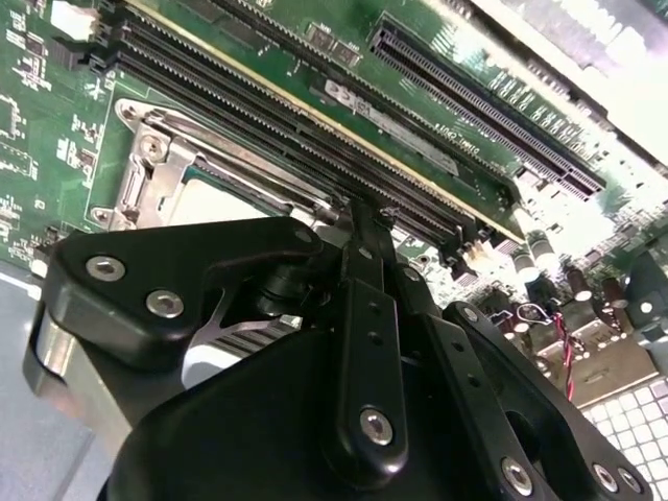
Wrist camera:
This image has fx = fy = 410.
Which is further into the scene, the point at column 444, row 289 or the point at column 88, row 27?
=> The point at column 444, row 289.
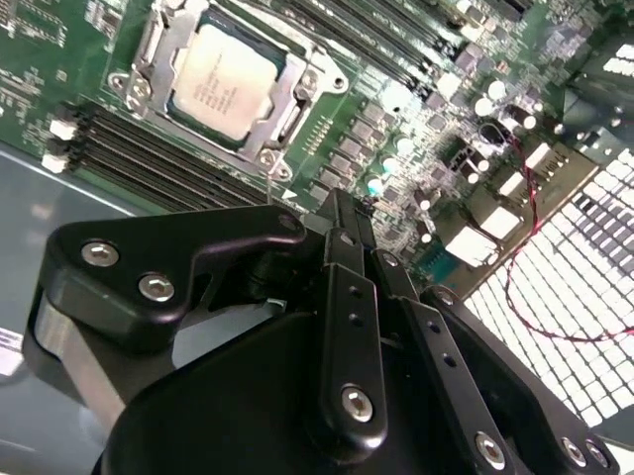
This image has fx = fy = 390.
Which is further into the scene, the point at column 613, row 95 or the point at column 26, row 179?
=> The point at column 26, row 179.
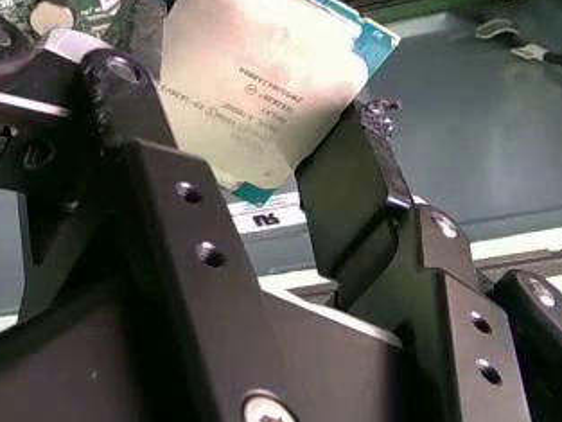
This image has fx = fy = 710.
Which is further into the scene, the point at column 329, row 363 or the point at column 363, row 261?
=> The point at column 363, row 261.
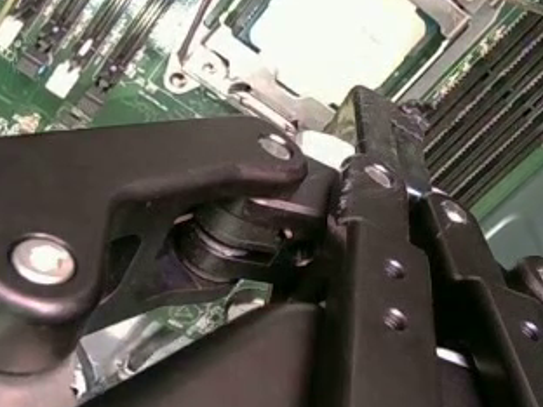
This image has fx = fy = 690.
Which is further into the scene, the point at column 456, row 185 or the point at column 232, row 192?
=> The point at column 456, row 185.
